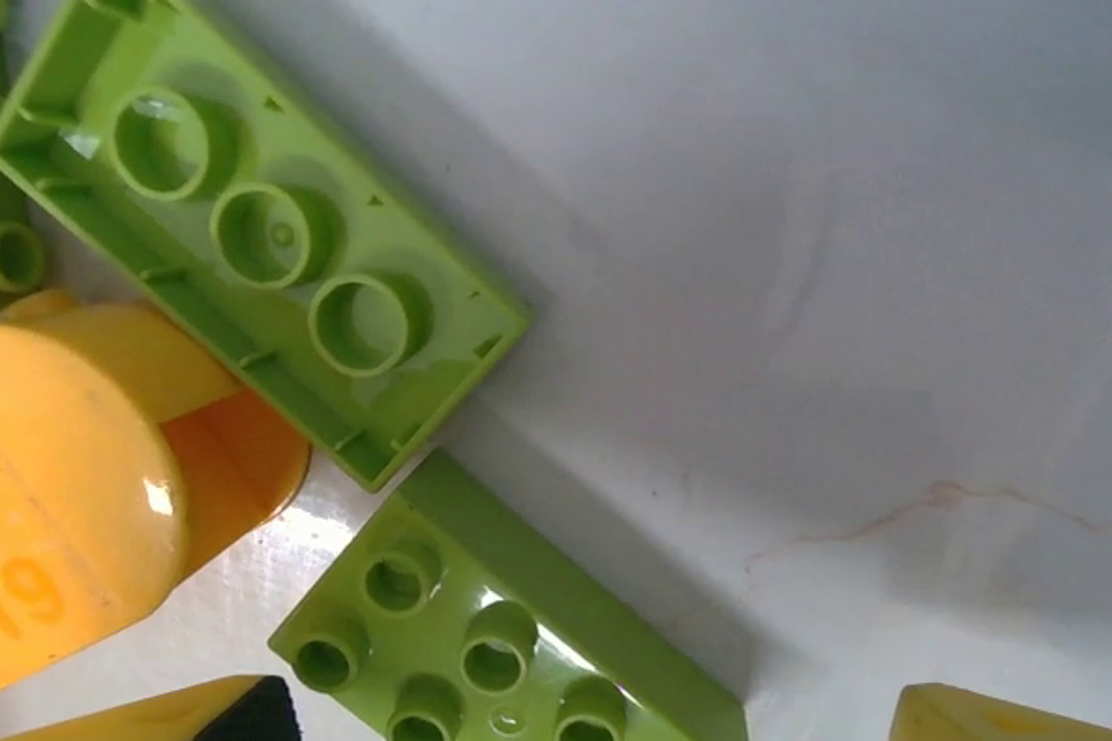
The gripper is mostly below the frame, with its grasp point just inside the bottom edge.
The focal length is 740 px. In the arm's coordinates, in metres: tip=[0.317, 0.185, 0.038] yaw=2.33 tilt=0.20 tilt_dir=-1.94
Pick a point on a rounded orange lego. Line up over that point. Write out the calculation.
Rounded orange lego: pixel (66, 507)
Spot straight below the gripper: (591, 706)
Offset right in the image ≈ -0.059 m
Offset up in the image ≈ 0.030 m
Image right, in the arm's axes = (cos(yaw), sin(yaw)) = (cos(2.33), sin(2.33)) = (-0.688, 0.725)
Image up, in the arm's axes = (-sin(yaw), cos(yaw)) = (-0.725, -0.688)
Move = offset right × image right + offset up × image up = -0.059 × (-0.688, 0.725) + 0.030 × (-0.725, -0.688) = (0.019, -0.063) m
Goal = tip + move = (0.317, 0.185) + (0.019, -0.063) = (0.336, 0.122) m
Distance to move = √(0.019² + (-0.063)²) = 0.066 m
Already lined up (within 0.02 m)? 0.066 ≥ 0.02, so no
